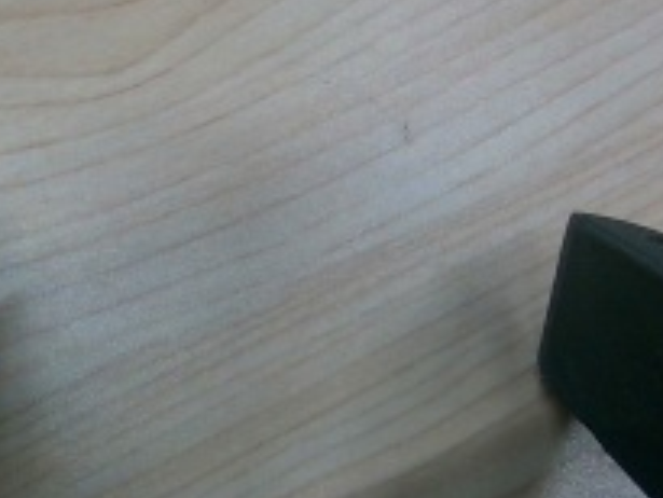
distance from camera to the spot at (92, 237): 4 inches
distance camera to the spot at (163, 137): 4 inches
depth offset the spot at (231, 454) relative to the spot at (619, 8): -2 inches
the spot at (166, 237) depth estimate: 4 inches
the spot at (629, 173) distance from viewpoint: 5 inches
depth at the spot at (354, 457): 4 inches
